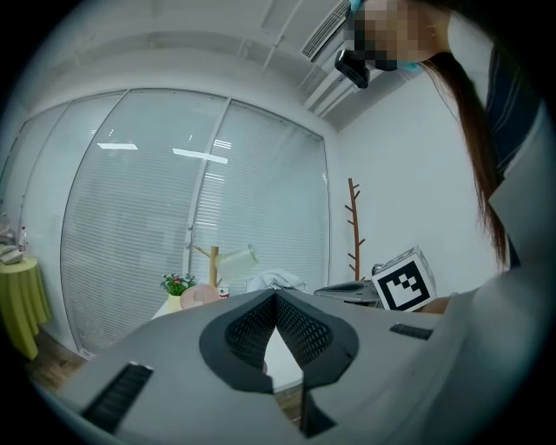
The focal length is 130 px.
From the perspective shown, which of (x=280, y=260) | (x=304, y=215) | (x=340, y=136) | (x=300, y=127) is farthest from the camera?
(x=340, y=136)

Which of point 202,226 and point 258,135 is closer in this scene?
point 202,226

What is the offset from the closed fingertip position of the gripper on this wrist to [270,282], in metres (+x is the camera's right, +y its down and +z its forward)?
(-0.042, 0.263, 0.543)

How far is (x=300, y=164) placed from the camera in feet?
3.61

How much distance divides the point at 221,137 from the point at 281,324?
1.11m

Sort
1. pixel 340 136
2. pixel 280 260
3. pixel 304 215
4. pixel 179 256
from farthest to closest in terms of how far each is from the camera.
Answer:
pixel 340 136
pixel 304 215
pixel 280 260
pixel 179 256

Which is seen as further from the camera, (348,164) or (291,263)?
(348,164)

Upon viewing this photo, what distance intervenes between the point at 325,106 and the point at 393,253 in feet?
5.54

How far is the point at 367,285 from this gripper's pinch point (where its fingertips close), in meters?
0.16

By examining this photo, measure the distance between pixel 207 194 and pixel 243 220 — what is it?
0.925 ft

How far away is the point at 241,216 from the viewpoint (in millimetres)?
821

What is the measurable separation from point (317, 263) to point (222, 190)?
2.951ft

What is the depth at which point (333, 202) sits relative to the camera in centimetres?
118.4

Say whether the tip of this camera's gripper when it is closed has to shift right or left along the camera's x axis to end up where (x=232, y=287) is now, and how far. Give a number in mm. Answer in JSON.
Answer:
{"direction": "left", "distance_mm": 278}

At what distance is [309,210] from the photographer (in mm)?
1064

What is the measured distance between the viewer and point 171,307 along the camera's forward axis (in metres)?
0.45

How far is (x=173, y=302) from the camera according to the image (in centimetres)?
45.8

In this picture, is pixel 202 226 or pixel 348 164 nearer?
pixel 202 226

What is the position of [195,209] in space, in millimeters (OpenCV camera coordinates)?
(-477, -71, 699)

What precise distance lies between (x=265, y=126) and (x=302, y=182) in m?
0.61

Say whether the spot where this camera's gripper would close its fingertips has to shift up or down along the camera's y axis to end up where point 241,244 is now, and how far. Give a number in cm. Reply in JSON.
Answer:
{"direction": "down", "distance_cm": 8.8}

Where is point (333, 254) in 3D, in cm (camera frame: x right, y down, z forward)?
(49.7, 28.7, 109.5)

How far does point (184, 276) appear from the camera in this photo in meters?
0.61

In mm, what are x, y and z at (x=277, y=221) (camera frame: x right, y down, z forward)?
(3, -5, 924)

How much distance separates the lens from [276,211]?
0.93m

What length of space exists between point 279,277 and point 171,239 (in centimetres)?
64.7

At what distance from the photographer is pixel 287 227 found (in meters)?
0.95
